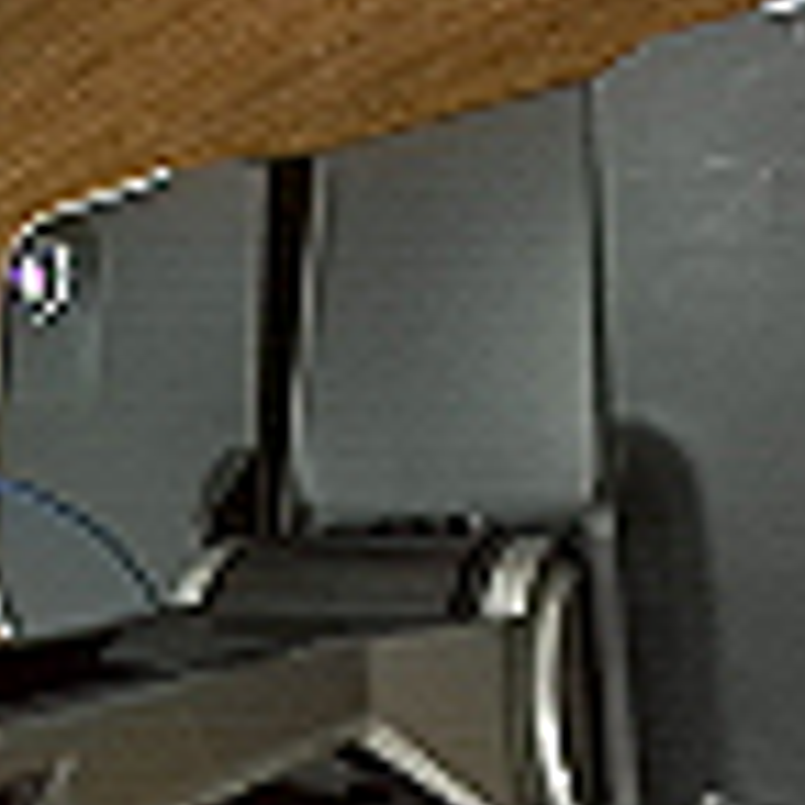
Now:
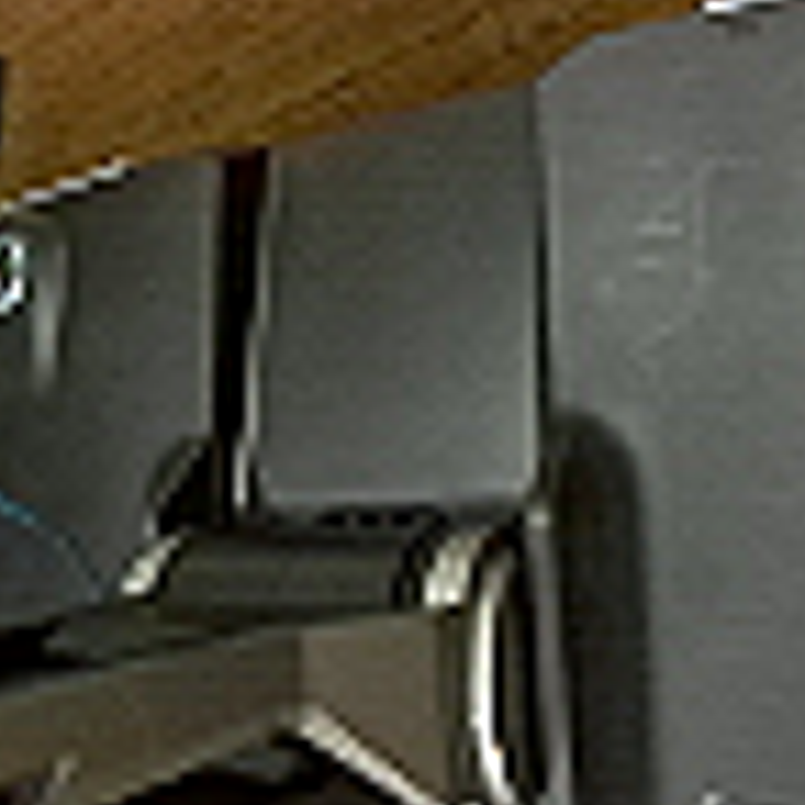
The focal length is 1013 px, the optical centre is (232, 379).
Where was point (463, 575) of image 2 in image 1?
[523, 586]
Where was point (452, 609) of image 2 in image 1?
[515, 619]
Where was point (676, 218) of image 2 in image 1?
[737, 222]
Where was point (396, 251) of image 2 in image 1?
[445, 257]
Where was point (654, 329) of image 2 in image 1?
[715, 335]
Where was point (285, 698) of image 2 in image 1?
[349, 710]
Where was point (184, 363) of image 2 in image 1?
[231, 371]
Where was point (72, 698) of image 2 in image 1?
[156, 711]
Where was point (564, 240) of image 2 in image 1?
[621, 245]
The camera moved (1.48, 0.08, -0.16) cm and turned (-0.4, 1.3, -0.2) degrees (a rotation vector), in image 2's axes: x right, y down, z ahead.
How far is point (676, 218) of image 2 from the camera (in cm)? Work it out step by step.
Same point in image 1: (737, 222)
Lens distortion: small
Without the rotation = (737, 222) rotated by (0.4, -1.3, 0.2) degrees = (710, 218)
Shift in x = 710 - 676 = 34 px
Pixels from centre = 710 - 232 = 478 px
Depth = (focal length * move right - pixels from centre * move ahead) / shift = (1013 * 1.48 - 478 * (-0.16)) / 34 = (1499.24 - (-76.48)) / 34 = 1575.72 / 34 = 46.3 cm
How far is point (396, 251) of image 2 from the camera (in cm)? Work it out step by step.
Same point in image 1: (445, 257)
Lens distortion: small
Without the rotation = (445, 257) rotated by (0.4, -1.3, 0.2) degrees = (422, 251)
Shift in x = 422 - 396 = 26 px
Pixels from centre = 422 - 232 = 190 px
Depth = (focal length * move right - pixels from centre * move ahead) / shift = (1013 * 1.48 - 190 * (-0.16)) / 26 = (1499.24 - (-30.4)) / 26 = 1529.64 / 26 = 58.8 cm
